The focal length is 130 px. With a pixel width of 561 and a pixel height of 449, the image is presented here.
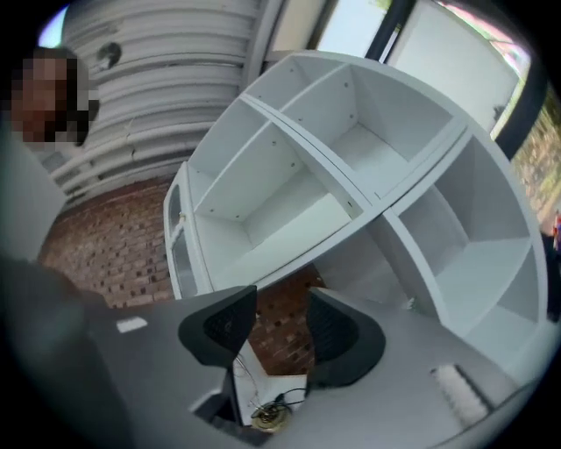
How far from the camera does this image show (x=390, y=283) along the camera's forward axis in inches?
19.36

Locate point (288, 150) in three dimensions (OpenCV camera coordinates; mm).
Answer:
(20, -225, 380)

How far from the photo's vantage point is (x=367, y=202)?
0.17 meters

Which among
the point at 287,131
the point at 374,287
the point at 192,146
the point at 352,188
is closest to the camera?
the point at 352,188

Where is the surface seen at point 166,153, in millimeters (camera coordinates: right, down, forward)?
(-941, -566, 790)

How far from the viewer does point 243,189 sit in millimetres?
432

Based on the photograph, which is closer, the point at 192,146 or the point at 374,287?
the point at 374,287

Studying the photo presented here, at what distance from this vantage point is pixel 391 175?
333mm

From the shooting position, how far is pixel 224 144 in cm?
52.8

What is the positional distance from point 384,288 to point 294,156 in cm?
72.2

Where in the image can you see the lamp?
(266,417)

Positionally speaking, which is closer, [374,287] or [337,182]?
[337,182]

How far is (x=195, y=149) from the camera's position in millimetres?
954

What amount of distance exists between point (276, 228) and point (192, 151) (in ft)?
3.64

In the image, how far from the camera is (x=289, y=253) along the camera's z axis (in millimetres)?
214

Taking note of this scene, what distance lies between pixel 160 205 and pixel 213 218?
767 millimetres

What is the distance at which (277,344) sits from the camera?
578mm

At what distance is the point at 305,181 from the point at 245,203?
0.24 meters
